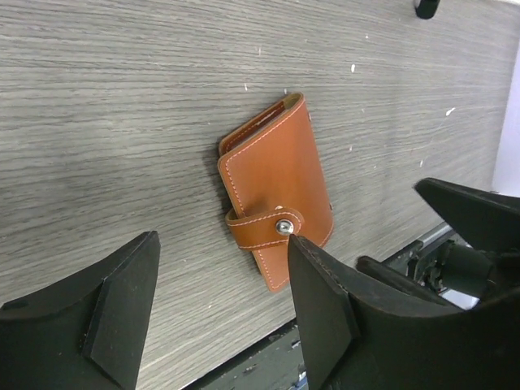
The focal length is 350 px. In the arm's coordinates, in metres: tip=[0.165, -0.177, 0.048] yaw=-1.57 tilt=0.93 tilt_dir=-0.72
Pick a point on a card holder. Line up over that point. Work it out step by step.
Card holder: at (270, 166)
Spot straight below the gripper: (167, 217)
Gap right in the image ≈ 0.058 m
Gap up in the image ≈ 0.022 m
Image right, in the arm's axes = (cos(yaw), sin(yaw)) = (cos(-1.57), sin(-1.57)) = (0.001, -1.000)
Image up, in the arm's axes = (-sin(yaw), cos(yaw)) = (1.000, 0.001)
Move = gap right × image right + gap up × image up = 0.058 × (0.001, -1.000) + 0.022 × (1.000, 0.001) = (0.022, -0.058) m
New position = tip + move = (0.165, -0.177) + (0.022, -0.058) = (0.187, -0.235) m
Length of the move = √(0.022² + (-0.058)²) = 0.062 m
Already lined up (within 0.02 m)? 0.062 ≥ 0.02, so no
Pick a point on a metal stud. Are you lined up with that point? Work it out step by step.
Metal stud: at (284, 225)
Spot straight below the gripper: (167, 217)
Gap right in the image ≈ 0.054 m
Gap up in the image ≈ -0.008 m
Image right, in the arm's axes = (cos(yaw), sin(yaw)) = (cos(-1.57), sin(-1.57)) = (0.001, -1.000)
Image up, in the arm's axes = (-sin(yaw), cos(yaw)) = (1.000, 0.001)
Move = gap right × image right + gap up × image up = 0.054 × (0.001, -1.000) + (-0.008) × (1.000, 0.001) = (-0.008, -0.054) m
New position = tip + move = (0.165, -0.177) + (-0.008, -0.054) = (0.157, -0.231) m
Length of the move = √((-0.008)² + (-0.054)²) = 0.055 m
Lined up (within 0.02 m)? 0.055 ≥ 0.02, so no
